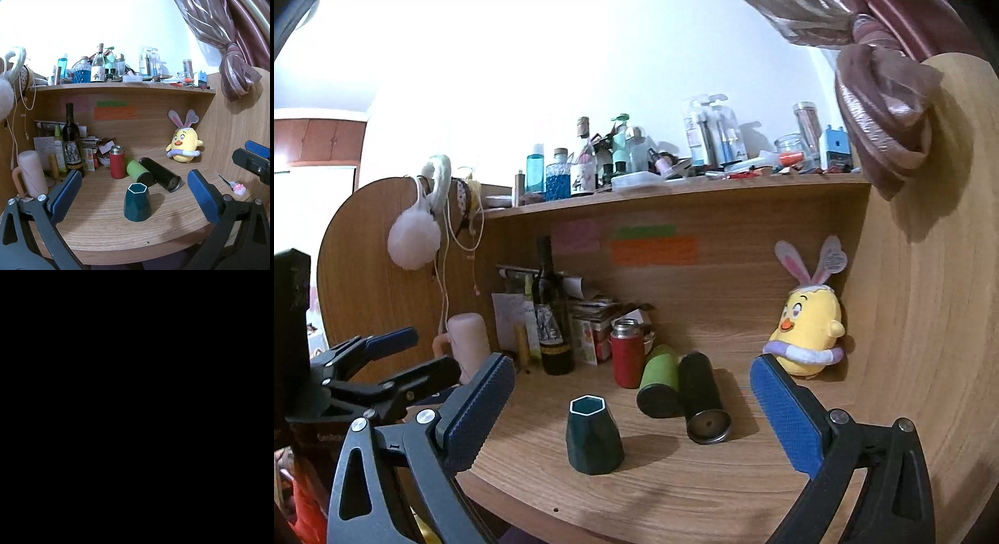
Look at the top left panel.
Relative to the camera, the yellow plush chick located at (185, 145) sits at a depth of 56.7 centimeters.
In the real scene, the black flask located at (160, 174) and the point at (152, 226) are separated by 19.1 centimeters, point to point.
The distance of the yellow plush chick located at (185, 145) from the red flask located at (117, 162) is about 32.4 centimeters.
